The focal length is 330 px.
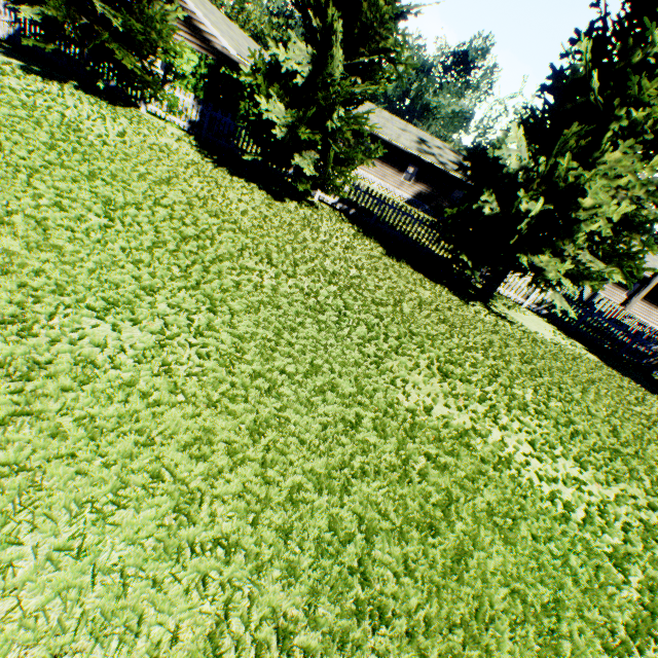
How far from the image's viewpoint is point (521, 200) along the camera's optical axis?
8398 millimetres

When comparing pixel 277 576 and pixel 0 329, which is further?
pixel 0 329

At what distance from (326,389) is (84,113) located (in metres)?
10.6

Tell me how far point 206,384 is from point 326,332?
2.14 m

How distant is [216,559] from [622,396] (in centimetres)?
1155

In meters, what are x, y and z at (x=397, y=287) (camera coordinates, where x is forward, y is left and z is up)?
(8.10, -1.68, 1.03)

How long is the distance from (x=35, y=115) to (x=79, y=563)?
9.10m

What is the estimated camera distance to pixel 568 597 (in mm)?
2777

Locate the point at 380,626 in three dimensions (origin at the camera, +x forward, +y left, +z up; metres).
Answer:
(2.04, -0.32, -1.84)

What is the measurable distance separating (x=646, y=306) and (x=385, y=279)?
36.4 meters

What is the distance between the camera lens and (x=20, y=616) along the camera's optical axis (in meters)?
1.52

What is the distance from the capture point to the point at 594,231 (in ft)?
27.8

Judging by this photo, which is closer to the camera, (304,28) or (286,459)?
(286,459)

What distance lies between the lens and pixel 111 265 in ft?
12.7

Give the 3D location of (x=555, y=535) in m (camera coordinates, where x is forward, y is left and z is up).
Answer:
(3.43, -2.36, -2.15)

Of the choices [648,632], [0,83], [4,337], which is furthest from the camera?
[0,83]

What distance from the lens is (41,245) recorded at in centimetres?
361

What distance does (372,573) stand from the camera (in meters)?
2.32

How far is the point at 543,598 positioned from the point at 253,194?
9.85m

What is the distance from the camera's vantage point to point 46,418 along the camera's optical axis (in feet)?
7.16

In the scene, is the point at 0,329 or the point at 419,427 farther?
the point at 419,427

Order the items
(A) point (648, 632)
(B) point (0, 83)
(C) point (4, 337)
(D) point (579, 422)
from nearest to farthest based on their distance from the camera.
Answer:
(C) point (4, 337), (A) point (648, 632), (D) point (579, 422), (B) point (0, 83)

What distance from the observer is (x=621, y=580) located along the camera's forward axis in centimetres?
332
